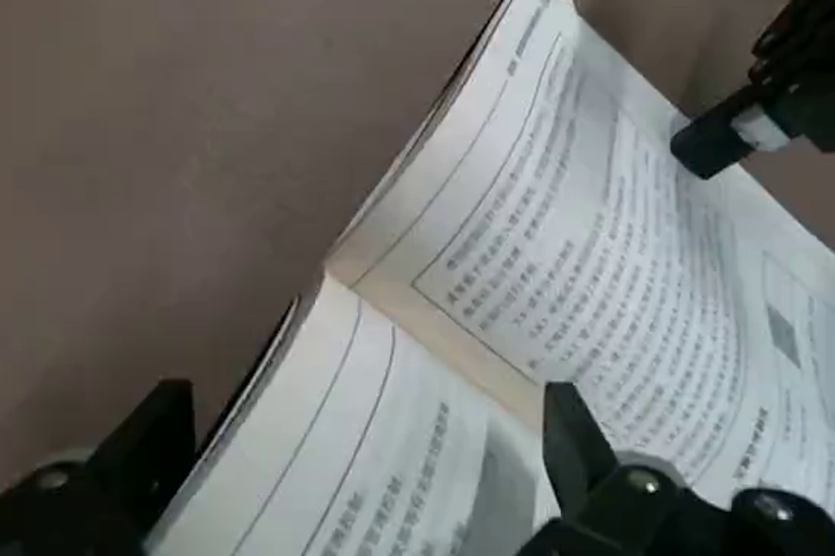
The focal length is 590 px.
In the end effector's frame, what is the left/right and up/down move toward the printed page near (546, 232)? Right by 5.1 cm and up by 3.7 cm.
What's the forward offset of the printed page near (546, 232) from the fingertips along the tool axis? About 3.2 cm.
